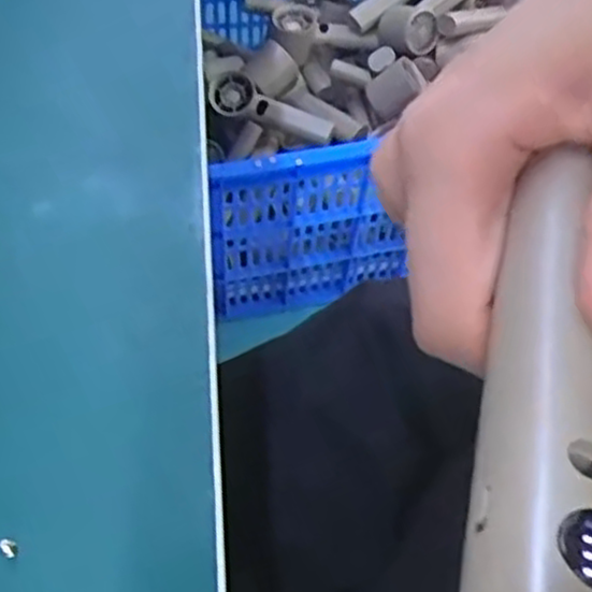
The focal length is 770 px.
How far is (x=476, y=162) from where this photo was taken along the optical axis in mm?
162

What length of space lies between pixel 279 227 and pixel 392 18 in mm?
317

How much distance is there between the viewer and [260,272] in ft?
3.12

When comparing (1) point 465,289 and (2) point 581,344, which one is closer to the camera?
(2) point 581,344

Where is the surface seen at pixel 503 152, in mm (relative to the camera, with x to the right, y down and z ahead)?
(43, -30, 164)

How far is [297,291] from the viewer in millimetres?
1009

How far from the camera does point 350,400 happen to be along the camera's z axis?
311 millimetres

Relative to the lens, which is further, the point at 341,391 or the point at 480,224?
the point at 341,391

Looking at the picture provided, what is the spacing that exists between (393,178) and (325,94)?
87.3cm

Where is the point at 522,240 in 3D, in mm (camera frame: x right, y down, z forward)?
(47, -12, 164)

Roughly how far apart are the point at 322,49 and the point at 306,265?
290 millimetres

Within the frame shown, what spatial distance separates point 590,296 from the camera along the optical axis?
13.9 cm

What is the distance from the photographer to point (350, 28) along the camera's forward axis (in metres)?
1.00

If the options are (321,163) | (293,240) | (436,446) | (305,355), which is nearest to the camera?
(436,446)

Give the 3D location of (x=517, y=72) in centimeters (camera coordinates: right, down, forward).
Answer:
(4.7, -4.8, 17.0)

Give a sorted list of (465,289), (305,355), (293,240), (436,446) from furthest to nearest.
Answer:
(293,240) → (305,355) → (436,446) → (465,289)

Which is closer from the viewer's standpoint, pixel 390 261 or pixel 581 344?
pixel 581 344

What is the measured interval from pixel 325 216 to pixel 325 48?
268 mm

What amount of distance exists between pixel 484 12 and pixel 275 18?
0.26 metres

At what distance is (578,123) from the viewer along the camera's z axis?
0.541 feet

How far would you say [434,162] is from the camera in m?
0.16

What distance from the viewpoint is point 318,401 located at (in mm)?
310

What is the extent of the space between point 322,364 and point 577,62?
0.18 m
